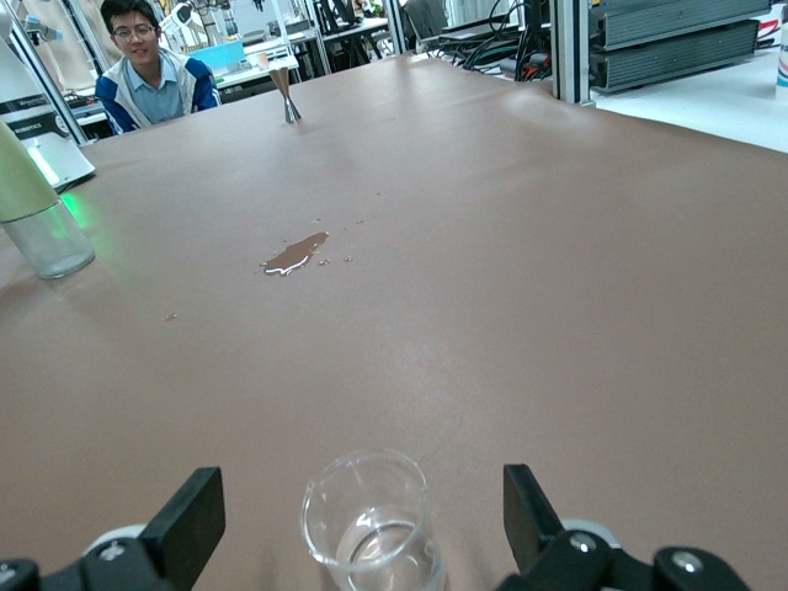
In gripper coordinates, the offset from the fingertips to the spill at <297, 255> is ninety-two millimetres left, sixty-four millimetres up and three hundred fifty-six millimetres forward.
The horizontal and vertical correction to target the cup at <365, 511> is five millimetres left and fifty-seven millimetres down.
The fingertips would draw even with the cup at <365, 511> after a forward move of seventy millimetres.
